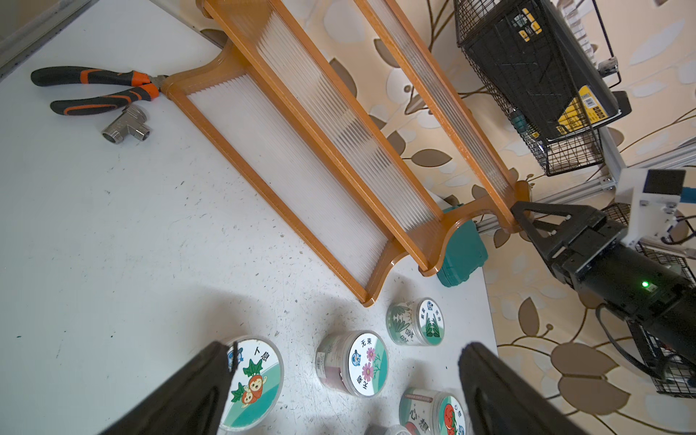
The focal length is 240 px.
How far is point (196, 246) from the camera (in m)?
0.35
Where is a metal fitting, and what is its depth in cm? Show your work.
Location: (129, 124)
Edges: (116, 143), (144, 114)
Apparent size = sqrt((144 - 116)^2 + (143 - 114)^2) = 40 px
Physical size: about 5.3 cm
Depth = focal length * physical size / apparent size = 240 * 5.3 / 40 = 31.8 cm
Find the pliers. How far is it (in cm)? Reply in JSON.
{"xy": [131, 80], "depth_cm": 36.0}
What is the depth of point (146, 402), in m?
0.07
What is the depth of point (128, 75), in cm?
35.8
